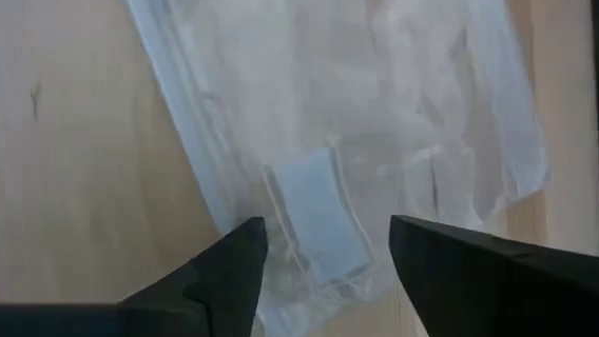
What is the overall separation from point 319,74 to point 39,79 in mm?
82

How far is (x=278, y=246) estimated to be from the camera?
0.373 ft

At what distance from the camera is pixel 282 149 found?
114 millimetres

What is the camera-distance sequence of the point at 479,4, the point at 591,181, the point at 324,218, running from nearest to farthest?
1. the point at 324,218
2. the point at 479,4
3. the point at 591,181

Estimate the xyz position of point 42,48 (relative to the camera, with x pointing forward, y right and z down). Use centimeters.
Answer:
(8.7, -6.7, -3.1)

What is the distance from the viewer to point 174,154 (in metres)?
0.100

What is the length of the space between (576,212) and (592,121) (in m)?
0.052

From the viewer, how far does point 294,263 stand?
0.381 feet

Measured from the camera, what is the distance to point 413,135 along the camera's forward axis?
0.450 ft

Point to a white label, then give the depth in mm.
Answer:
(317,216), 120 mm

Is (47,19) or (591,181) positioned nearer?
(47,19)

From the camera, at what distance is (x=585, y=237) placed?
0.621 feet

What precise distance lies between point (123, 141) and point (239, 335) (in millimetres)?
61

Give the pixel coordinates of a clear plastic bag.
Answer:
(378, 137)

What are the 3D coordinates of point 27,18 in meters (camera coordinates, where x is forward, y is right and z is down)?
(0.086, -0.070, -0.039)

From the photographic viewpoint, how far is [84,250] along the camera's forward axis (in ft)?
0.299

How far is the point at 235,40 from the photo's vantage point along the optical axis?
0.353 ft

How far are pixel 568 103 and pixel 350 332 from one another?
0.166 metres
